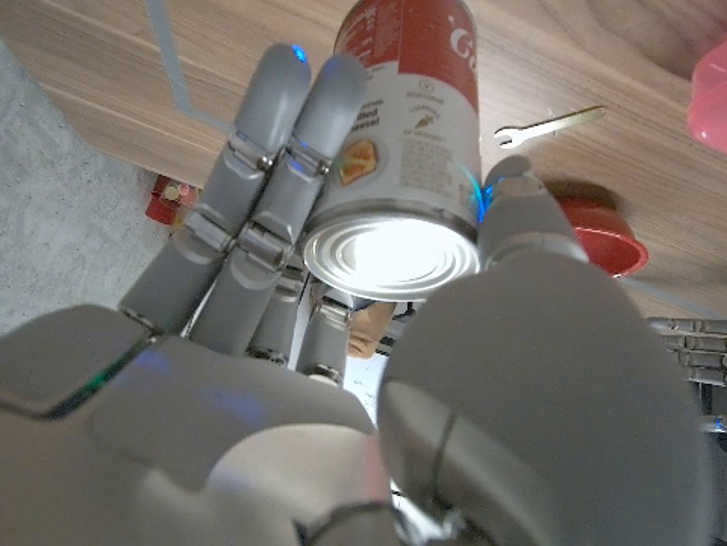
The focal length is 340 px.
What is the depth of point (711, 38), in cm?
21.5
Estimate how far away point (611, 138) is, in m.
0.305
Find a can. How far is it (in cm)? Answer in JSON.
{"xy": [390, 228], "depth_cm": 9.8}
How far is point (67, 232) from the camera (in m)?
0.667
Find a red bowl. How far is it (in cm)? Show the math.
Pixel: (615, 251)
Opposite edges: (574, 197), (631, 272)
Span in pixels = sqrt((631 - 574)^2 + (272 - 197)^2) = 94 px
Real span: about 11.1 cm
Depth = focal length * real span / span in pixels = 340 * 11.1 / 94 = 40.1 cm
